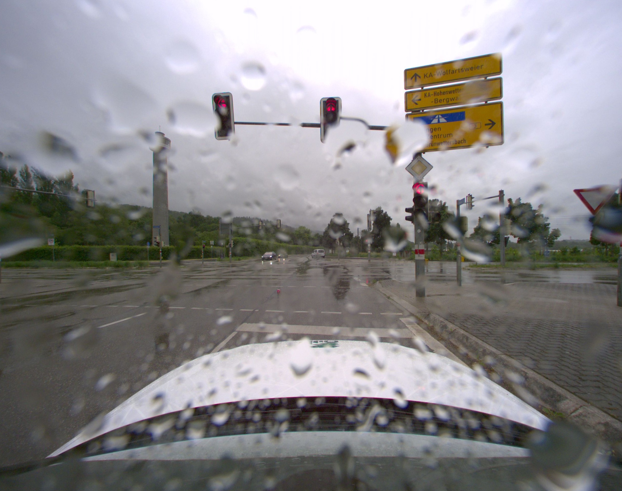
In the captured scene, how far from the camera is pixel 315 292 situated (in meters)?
8.43

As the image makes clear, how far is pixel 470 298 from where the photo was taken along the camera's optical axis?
6.98 m

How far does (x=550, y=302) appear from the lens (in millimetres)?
6550

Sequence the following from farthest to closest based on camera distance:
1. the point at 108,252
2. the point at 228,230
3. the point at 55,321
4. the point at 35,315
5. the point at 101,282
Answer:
the point at 108,252, the point at 228,230, the point at 101,282, the point at 35,315, the point at 55,321

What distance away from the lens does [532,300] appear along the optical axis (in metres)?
6.77

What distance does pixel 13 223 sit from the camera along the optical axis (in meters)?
75.7

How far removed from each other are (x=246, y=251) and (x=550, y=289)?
156 feet

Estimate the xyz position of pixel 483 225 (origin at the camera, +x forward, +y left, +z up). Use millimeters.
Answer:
(50257, -35722, 4086)

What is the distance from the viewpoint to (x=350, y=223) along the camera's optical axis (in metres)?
54.2

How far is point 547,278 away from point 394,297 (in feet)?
31.6

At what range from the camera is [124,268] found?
2578 cm

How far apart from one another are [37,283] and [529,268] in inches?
1168

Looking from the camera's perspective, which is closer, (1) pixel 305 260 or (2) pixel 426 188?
(2) pixel 426 188

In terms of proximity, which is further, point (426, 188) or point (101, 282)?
point (101, 282)

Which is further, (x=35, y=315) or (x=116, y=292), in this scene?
(x=116, y=292)

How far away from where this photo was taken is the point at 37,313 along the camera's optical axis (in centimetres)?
650

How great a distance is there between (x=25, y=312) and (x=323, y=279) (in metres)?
10.00

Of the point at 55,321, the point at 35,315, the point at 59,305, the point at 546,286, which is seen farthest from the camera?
the point at 546,286

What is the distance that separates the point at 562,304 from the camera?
251 inches

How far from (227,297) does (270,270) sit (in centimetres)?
1031

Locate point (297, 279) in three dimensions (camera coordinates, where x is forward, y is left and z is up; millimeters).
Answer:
(12269, 666, -1704)

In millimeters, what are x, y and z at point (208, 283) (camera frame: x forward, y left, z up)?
(11773, 4887, -1776)

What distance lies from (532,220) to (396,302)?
3871 centimetres
